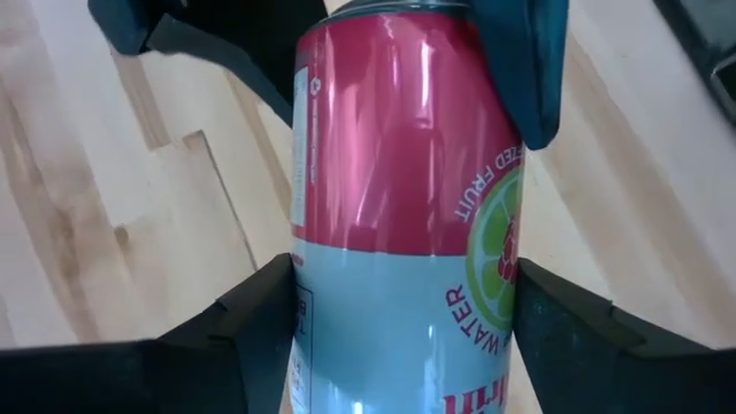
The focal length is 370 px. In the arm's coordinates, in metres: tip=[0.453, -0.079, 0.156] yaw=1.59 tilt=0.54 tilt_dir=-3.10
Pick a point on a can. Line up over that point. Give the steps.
Can: at (409, 150)
Where the gripper would land: (405, 275)
Gap right in the image: about -0.001 m
Gap up in the image: about 0.026 m
Image right, in the arm's axes = (cos(yaw), sin(yaw)) = (cos(1.59), sin(1.59)) = (-0.019, 1.000)
Image up, in the arm's axes = (-sin(yaw), cos(yaw)) = (-1.000, -0.019)
Move = gap right * image right + gap up * image up = -0.001 * (-0.019, 1.000) + 0.026 * (-1.000, -0.019) = (-0.026, -0.001) m
Goal = tip + move = (0.453, -0.079) + (-0.026, -0.001) = (0.427, -0.080) m
Length of the move = sqrt((-0.026)^2 + (-0.001)^2) = 0.026 m
Lined up to begin with (within 0.02 m)? 0.026 >= 0.02, so no
